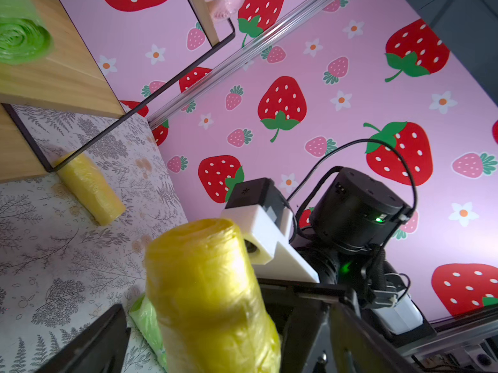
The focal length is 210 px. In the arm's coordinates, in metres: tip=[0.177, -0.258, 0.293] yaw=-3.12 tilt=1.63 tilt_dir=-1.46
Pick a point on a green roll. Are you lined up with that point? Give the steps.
Green roll: at (13, 40)
Going straight down, the gripper lands: below the image
Gap right in the image ≈ -0.192 m
Gap up in the image ≈ 0.118 m
Image right, in the arm's axes = (cos(yaw), sin(yaw)) = (cos(-3.12), sin(-3.12)) = (-1.000, -0.022)
Image up, in the arm's axes = (-sin(yaw), cos(yaw)) = (0.022, -1.000)
Move = gap right * image right + gap up * image up = -0.192 * (-1.000, -0.022) + 0.118 * (0.022, -1.000) = (0.195, -0.114) m
Target = tip + move = (0.177, -0.258) + (0.195, -0.114) = (0.372, -0.372) m
Distance to move = sqrt(0.195^2 + (-0.114)^2) = 0.226 m
Lined up (within 0.02 m)? 0.226 >= 0.02, so no
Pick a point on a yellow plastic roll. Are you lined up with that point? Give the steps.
Yellow plastic roll: at (81, 175)
Going straight down, the gripper lands: below the image
Gap right in the image ≈ -0.118 m
Gap up in the image ≈ 0.285 m
Image right, in the arm's axes = (cos(yaw), sin(yaw)) = (cos(-3.12), sin(-3.12)) = (-1.000, -0.022)
Image up, in the arm's axes = (-sin(yaw), cos(yaw)) = (0.022, -1.000)
Move = gap right * image right + gap up * image up = -0.118 * (-1.000, -0.022) + 0.285 * (0.022, -1.000) = (0.124, -0.282) m
Target = tip + move = (0.177, -0.258) + (0.124, -0.282) = (0.301, -0.540) m
Distance to move = sqrt(0.124^2 + (-0.282)^2) = 0.308 m
Lined up (within 0.02 m)? 0.308 >= 0.02, so no
